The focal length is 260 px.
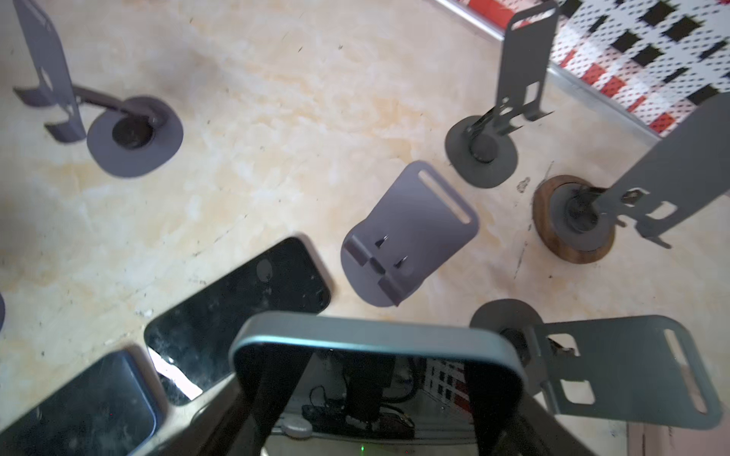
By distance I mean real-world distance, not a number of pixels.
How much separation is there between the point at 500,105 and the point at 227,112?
27.3 centimetres

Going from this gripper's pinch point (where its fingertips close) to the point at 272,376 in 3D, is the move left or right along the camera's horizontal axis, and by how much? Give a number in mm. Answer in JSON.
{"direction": "left", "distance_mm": 23}

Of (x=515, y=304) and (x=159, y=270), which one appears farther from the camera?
(x=515, y=304)

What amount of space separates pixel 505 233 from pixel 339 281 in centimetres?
18.0

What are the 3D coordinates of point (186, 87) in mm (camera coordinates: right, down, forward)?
(-199, -137, 277)

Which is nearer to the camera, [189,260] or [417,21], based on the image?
[189,260]

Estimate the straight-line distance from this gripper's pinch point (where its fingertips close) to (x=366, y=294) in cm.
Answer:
15.0

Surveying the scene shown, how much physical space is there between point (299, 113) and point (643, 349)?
333 mm

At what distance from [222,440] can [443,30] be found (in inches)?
16.36

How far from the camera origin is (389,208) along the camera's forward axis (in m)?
0.172

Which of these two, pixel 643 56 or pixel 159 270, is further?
pixel 643 56

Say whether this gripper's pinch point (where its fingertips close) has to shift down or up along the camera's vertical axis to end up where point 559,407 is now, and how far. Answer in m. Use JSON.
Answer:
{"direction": "down", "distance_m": 0.071}

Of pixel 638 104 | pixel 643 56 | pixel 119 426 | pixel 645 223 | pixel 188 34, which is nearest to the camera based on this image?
pixel 119 426

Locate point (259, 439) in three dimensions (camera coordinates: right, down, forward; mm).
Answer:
(-35, 64, 80)

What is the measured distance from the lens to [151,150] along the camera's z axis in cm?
25.6

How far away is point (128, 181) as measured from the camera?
0.809 feet

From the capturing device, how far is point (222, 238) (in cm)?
24.3

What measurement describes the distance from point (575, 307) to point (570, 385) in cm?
10.6

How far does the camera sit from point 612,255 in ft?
0.915

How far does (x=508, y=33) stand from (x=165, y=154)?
0.321 meters

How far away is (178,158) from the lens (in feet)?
0.843

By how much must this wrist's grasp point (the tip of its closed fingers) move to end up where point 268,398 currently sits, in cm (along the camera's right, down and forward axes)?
(-2.7, -0.5, -2.4)

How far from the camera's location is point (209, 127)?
0.881 ft

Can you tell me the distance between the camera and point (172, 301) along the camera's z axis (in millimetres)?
226

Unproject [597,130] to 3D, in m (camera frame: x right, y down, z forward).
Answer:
(0.286, -0.108, 0.319)

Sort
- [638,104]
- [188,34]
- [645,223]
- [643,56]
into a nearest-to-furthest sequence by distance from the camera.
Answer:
[645,223]
[188,34]
[643,56]
[638,104]

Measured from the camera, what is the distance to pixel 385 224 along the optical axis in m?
0.179
